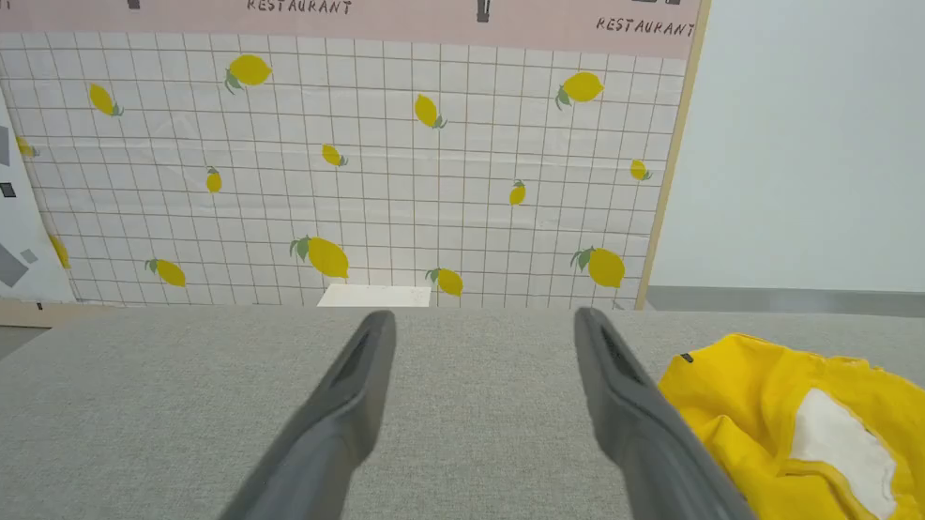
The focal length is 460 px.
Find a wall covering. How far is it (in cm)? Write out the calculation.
Location: (301, 130)
Opposite edges: (22, 138), (670, 138)
Size in pixels = 670 - 22 = 648 px
Actual size ≈ 123.6 cm
Distance = focal length × actual size / size in pixels = 460 × 123.6 / 648 = 87.7 cm
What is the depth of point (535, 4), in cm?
76.7
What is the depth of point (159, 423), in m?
0.30
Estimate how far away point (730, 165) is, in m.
1.07
